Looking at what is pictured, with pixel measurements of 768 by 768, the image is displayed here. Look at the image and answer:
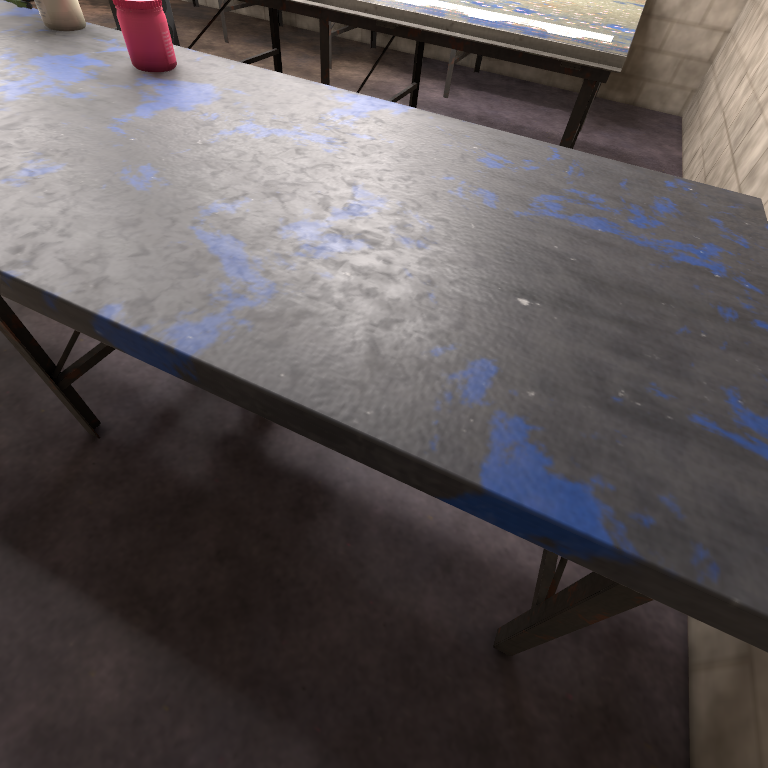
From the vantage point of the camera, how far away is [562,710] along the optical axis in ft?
3.164

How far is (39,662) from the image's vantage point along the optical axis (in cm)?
93.9

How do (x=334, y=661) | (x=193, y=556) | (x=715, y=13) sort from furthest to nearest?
1. (x=715, y=13)
2. (x=193, y=556)
3. (x=334, y=661)

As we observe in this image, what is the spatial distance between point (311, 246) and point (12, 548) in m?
1.151

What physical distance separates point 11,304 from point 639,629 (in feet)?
7.756

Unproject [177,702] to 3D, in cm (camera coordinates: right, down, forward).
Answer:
(-45.1, 69.5, 91.6)

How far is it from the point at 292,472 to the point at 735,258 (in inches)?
45.19

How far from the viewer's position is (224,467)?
4.169 feet

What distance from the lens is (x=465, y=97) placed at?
11.799ft

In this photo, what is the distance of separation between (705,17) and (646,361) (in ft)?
14.926

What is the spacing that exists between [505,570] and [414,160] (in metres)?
1.044

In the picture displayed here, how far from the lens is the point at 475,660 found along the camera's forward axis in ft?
3.319

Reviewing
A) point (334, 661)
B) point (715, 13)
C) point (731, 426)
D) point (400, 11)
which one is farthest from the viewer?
point (715, 13)

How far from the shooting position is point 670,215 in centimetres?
78.2

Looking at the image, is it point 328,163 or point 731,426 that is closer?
point 731,426

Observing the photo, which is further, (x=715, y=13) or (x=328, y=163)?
(x=715, y=13)

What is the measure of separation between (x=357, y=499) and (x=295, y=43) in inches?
190.30

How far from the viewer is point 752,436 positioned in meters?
0.467

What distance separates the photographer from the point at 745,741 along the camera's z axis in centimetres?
82.1

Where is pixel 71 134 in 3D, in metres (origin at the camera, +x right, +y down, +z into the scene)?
(-0.584, -0.466, 0.784)

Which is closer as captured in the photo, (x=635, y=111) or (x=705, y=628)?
(x=705, y=628)

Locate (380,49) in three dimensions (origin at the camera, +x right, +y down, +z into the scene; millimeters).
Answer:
(-36, -3441, 4314)

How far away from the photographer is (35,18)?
4.013 ft
